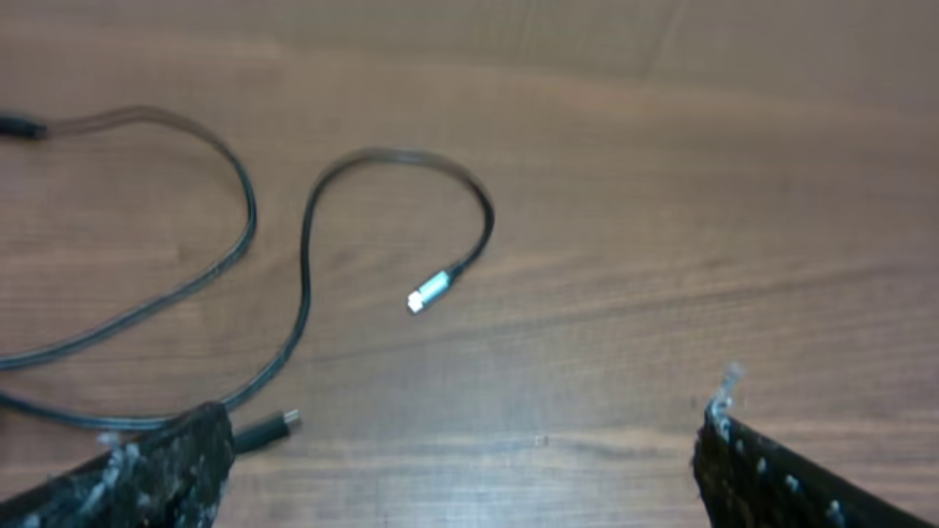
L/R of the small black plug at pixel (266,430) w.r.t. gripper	Left.
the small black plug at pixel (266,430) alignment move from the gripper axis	Left: 9.5 centimeters / down: 9.4 centimeters.
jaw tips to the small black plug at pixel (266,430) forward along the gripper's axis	9.3 centimeters.
